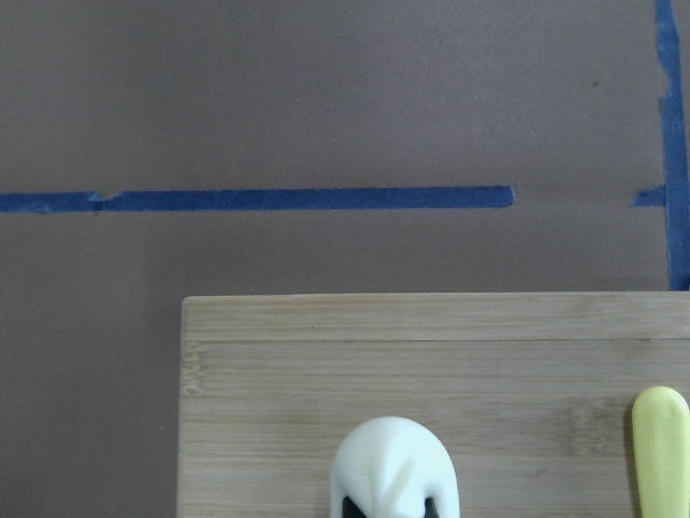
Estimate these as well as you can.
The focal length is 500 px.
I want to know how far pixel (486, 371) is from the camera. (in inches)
8 inches
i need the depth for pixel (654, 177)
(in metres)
0.23 metres
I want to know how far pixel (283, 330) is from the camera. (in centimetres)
21 centimetres
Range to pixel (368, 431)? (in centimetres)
18 centimetres
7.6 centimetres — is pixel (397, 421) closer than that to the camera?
No
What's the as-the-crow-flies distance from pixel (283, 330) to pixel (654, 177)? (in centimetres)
18 centimetres
